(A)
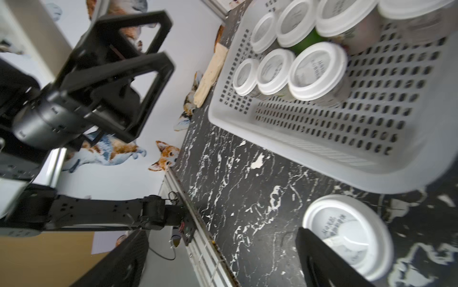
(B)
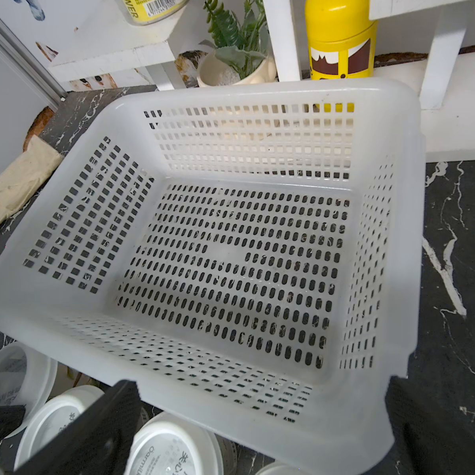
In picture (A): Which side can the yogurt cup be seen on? right
